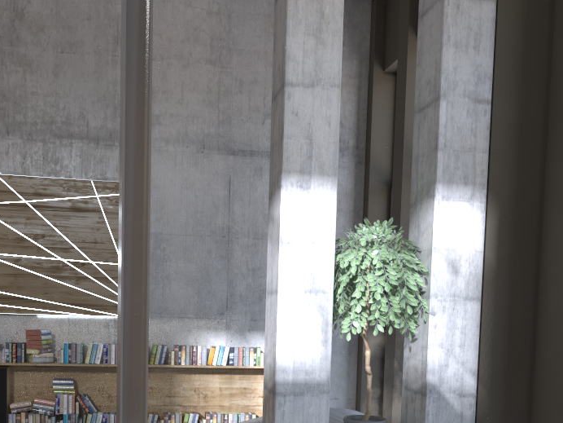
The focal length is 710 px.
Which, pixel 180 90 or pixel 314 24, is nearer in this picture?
pixel 314 24

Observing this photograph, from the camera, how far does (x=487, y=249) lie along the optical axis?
5.38m

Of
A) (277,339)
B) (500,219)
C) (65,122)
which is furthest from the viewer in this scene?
(65,122)

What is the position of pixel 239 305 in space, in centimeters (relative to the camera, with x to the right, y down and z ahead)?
(-49, 109, 838)

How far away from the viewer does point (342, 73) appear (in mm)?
8940

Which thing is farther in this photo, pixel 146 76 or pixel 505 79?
pixel 505 79

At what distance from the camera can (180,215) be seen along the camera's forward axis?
8364 millimetres

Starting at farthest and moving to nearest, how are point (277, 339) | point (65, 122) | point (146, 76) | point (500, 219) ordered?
point (65, 122), point (500, 219), point (277, 339), point (146, 76)

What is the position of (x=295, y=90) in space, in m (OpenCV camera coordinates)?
(0.10, -0.82, 5.23)

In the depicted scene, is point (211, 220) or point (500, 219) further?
point (211, 220)

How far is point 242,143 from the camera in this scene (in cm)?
860

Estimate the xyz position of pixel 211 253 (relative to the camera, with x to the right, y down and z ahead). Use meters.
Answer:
(-0.81, 0.48, 8.39)

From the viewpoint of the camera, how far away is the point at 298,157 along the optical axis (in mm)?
5181

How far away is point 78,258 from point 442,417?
4639 millimetres

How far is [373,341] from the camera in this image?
27.8 ft

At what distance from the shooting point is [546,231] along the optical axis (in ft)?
17.7

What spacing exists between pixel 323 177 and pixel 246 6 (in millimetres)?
4209

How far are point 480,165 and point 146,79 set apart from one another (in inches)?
165

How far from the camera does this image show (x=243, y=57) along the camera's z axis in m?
8.73

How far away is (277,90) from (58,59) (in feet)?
12.5

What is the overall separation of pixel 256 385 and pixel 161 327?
1.32 metres

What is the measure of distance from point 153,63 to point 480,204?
4.54m

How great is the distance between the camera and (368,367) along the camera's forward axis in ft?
17.4
